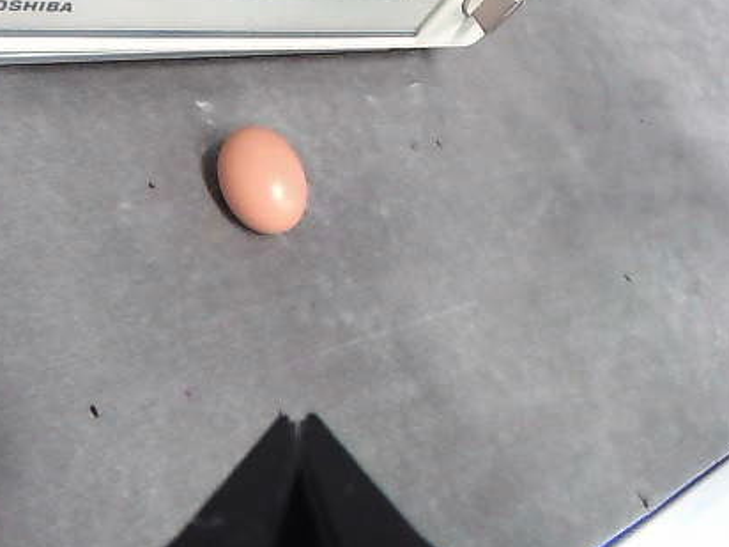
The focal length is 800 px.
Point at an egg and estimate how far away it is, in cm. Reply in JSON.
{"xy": [260, 172], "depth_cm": 40.8}
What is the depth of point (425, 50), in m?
0.587
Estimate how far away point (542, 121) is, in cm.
61.7
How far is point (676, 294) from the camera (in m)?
0.587
